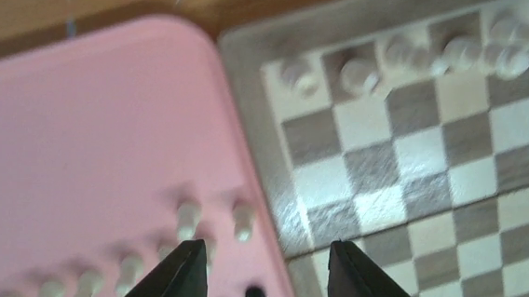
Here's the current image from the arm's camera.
How long is a straight line from the fingertips to the pawn at 51,291? Reply in plain English.
The pawn at 51,291 is located 215 millimeters from the end effector's fingertips.
Is my end effector aligned on the pink tray at 103,127 inside 40 millimeters?
No
if the hand moves 72 millimeters straight ahead, does it still fall short of the pink tray at 103,127
Yes
